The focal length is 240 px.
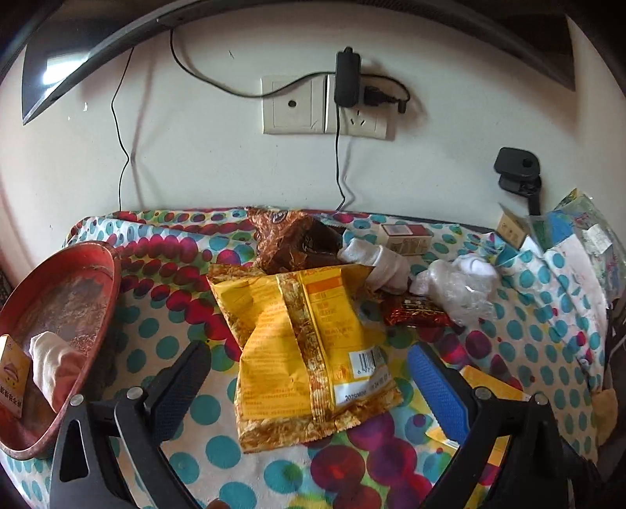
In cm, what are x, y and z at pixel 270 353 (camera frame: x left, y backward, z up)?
(2.4, -14.0, -5.1)

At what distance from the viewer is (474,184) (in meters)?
0.32

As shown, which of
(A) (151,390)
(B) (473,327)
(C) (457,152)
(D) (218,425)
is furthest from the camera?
(C) (457,152)

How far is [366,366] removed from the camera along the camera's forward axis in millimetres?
131

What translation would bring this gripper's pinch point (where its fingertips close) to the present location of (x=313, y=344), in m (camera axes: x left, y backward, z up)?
(-0.003, -0.003, -0.007)

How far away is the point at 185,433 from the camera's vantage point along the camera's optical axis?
126 mm

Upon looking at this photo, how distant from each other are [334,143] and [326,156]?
2.3cm

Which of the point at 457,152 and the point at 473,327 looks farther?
the point at 457,152

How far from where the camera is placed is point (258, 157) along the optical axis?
0.32 m

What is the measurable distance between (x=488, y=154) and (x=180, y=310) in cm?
48.0

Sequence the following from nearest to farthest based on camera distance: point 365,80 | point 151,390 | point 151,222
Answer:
point 151,390, point 365,80, point 151,222

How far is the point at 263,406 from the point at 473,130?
0.43m

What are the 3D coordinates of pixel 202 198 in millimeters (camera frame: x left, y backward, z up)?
(181, -367, 122)

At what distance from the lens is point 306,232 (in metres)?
0.20

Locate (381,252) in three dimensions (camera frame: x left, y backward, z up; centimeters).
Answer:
(-6.3, -20.3, 1.5)

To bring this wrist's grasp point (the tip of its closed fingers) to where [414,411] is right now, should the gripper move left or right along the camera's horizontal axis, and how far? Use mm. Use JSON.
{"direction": "right", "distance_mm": 77}

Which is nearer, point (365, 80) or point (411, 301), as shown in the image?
point (411, 301)

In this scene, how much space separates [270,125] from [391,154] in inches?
6.96

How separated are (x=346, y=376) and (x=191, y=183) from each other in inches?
14.61

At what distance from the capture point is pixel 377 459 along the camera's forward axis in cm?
11.7

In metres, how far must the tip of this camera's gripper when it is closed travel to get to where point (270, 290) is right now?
0.03

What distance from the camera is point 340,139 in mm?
299

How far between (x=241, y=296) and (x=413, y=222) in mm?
298

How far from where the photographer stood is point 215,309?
216mm

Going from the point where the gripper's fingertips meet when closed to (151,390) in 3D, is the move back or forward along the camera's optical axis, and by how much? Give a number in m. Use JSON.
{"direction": "back", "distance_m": 0.068}

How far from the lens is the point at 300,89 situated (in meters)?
0.25

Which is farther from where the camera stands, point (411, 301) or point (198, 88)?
point (198, 88)
